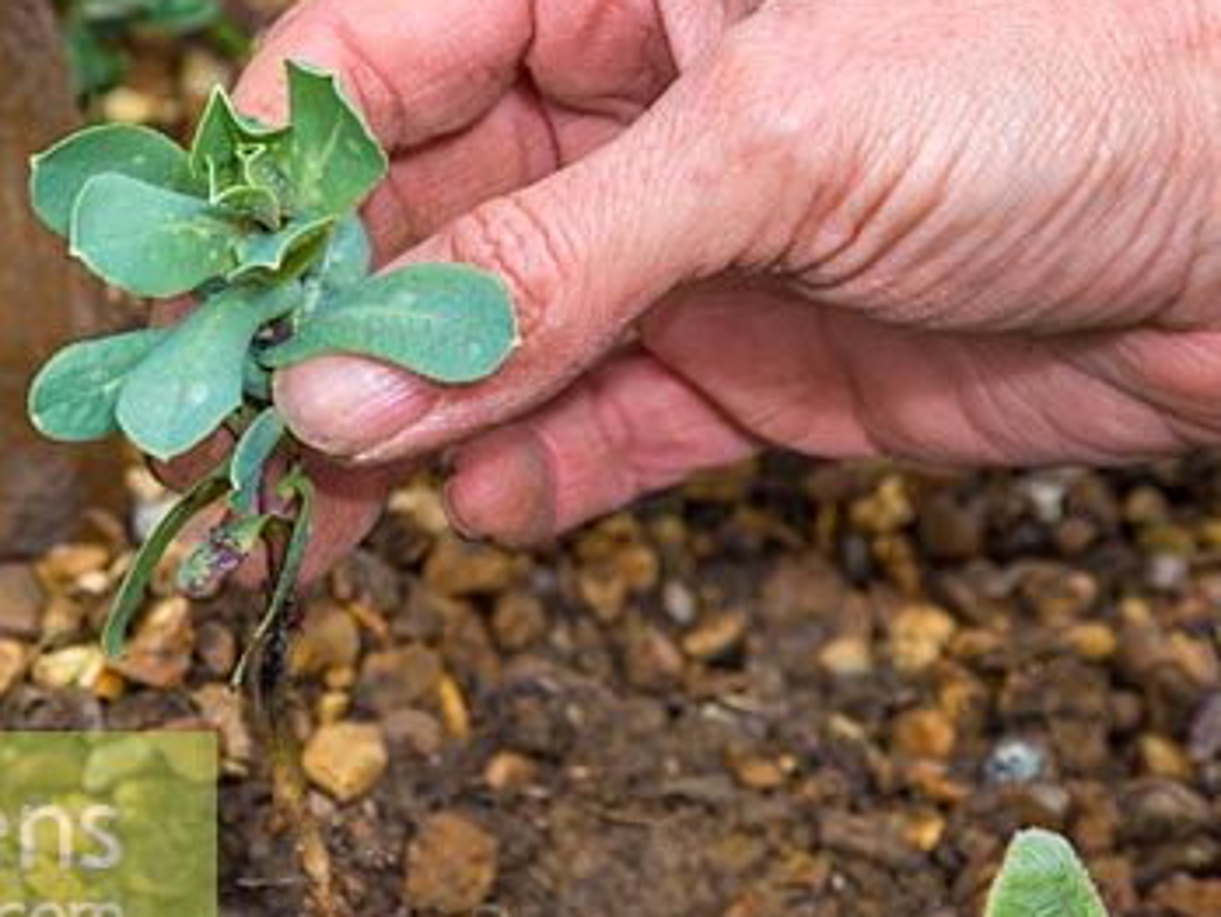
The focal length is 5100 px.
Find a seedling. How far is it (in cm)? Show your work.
Position in the image: (243, 320)
Edge pixels: (250, 663), (292, 61)
Span in pixels = sqrt((292 - 250)^2 + (663 - 61)^2) = 603 px
True span: about 6.4 cm
Depth = focal length * true span / span in pixels = 5100 * 6.4 / 603 = 54.1 cm
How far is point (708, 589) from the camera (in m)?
0.67
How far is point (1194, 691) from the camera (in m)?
0.66
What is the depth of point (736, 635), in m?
0.66
